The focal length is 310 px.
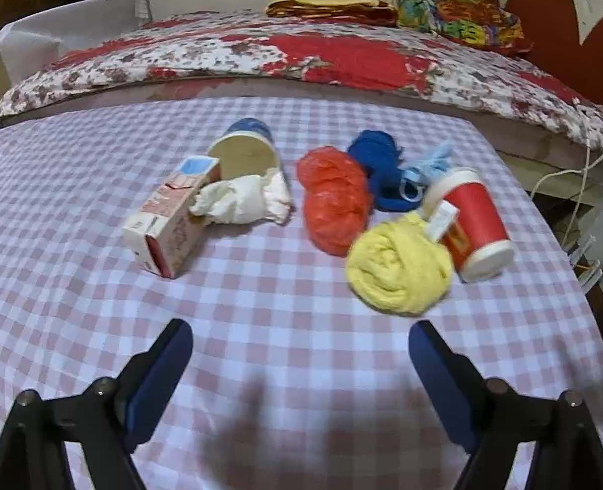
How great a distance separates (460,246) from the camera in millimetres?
220

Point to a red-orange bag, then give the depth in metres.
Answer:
[336, 201], 0.240 metres

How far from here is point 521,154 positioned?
56.2cm

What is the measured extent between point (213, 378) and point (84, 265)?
0.17m

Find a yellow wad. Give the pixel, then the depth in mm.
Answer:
[398, 268], 199 mm

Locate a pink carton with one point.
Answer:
(167, 221)

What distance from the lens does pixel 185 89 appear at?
49.6 cm

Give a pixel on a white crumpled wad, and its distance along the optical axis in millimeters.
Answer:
[247, 201], 254 millimeters

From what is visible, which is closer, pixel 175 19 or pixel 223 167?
pixel 223 167

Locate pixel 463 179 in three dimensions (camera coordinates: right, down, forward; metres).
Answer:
(0.137, -0.054, 0.226)

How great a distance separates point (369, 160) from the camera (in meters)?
0.28

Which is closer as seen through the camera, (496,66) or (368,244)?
(368,244)

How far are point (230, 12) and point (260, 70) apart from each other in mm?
1232

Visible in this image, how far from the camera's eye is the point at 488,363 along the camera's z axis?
0.607ft

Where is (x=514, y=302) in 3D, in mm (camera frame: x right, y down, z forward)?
(190, 51, 220)

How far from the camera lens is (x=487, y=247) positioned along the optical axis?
0.660 feet

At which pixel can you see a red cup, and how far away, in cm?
(475, 226), 21.2 cm

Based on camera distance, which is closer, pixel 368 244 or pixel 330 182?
pixel 368 244

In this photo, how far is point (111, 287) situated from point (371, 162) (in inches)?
10.18

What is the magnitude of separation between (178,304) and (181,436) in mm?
101

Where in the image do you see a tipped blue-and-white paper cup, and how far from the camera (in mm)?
(247, 151), 276 mm

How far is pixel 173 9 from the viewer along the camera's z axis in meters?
1.45

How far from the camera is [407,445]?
5.96 inches
